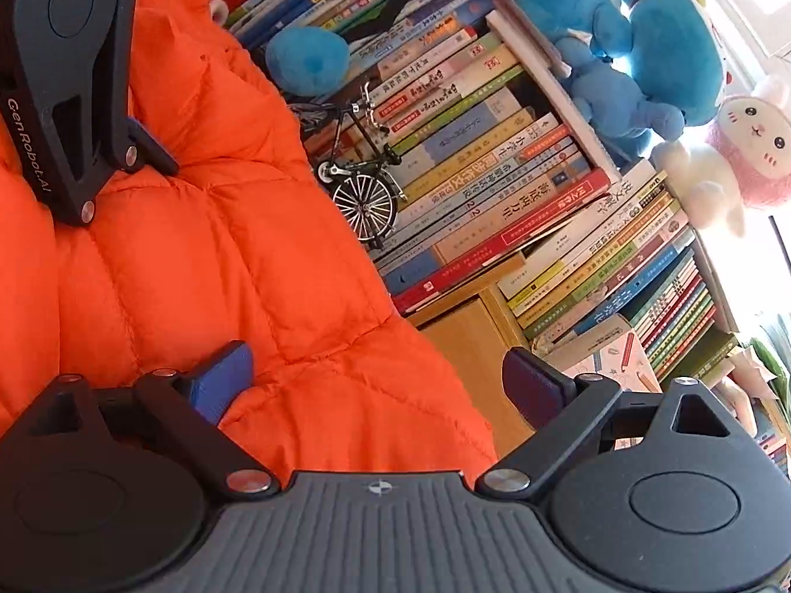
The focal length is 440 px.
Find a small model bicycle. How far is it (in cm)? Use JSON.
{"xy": [364, 192], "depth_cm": 39.4}
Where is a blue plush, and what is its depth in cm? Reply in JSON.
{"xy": [306, 60], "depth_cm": 35.2}
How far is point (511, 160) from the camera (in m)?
0.379
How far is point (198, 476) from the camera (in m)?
0.059
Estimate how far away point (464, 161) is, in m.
0.404
